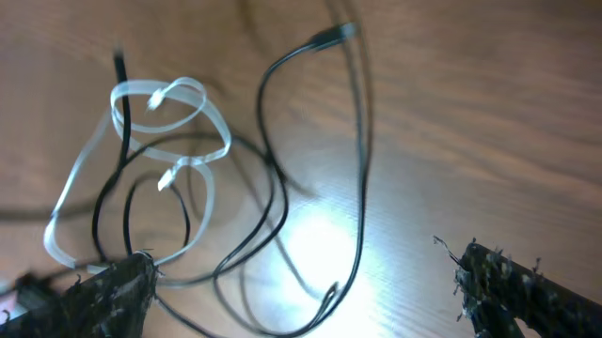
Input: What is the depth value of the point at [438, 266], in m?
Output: 0.275 metres
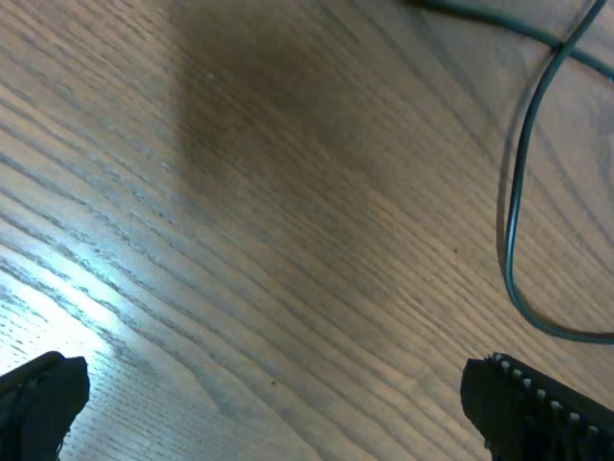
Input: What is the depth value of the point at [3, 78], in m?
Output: 0.161 metres
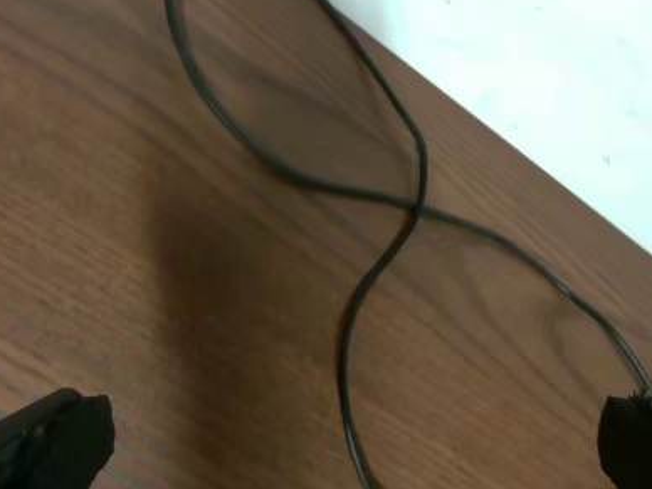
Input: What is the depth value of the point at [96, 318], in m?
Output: 0.264 metres
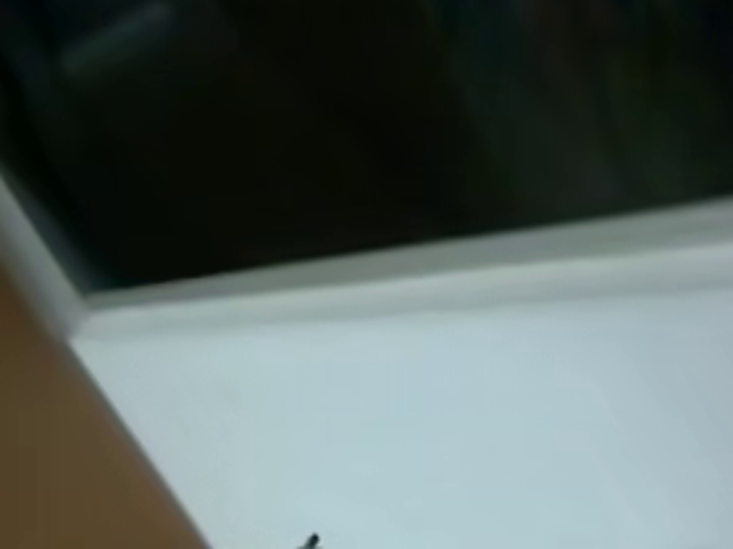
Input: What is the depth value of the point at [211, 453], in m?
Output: 0.890 metres
